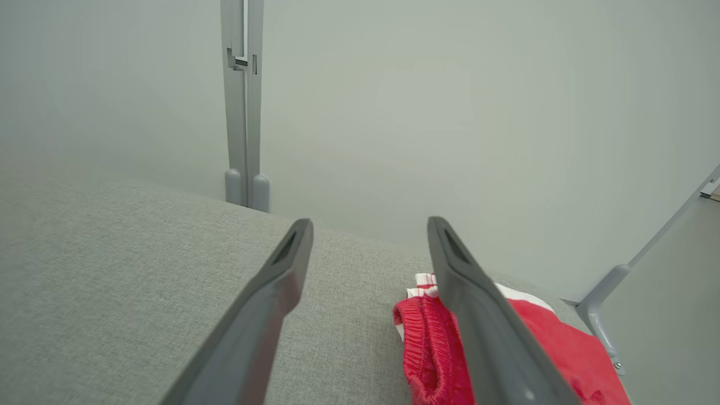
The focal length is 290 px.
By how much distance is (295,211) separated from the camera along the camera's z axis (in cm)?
72.3

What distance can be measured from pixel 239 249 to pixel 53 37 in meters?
0.703

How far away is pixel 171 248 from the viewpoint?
28.5 cm

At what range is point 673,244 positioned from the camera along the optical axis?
0.617m

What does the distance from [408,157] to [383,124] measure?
0.289 feet

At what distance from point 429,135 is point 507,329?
550 mm

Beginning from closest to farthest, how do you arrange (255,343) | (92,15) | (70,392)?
(255,343) < (70,392) < (92,15)

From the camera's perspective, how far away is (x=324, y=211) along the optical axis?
713 millimetres

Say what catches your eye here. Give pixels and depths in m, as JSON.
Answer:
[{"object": "slanted grey frame leg", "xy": [625, 268], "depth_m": 0.693}, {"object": "garment", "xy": [428, 349], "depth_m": 0.195}]

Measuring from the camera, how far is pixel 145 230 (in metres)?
0.296

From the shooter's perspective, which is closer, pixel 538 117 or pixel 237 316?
pixel 237 316

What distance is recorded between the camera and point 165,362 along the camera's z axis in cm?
19.8

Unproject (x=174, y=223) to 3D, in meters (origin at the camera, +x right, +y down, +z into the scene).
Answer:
(-0.209, 0.024, 0.320)

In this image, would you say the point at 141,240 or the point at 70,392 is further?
the point at 141,240

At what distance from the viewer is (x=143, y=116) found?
634 millimetres

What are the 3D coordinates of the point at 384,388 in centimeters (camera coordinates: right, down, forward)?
(1.9, 14.4, 21.9)

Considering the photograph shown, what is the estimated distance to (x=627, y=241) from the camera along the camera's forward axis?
65.0 cm

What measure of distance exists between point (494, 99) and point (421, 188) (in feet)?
0.738
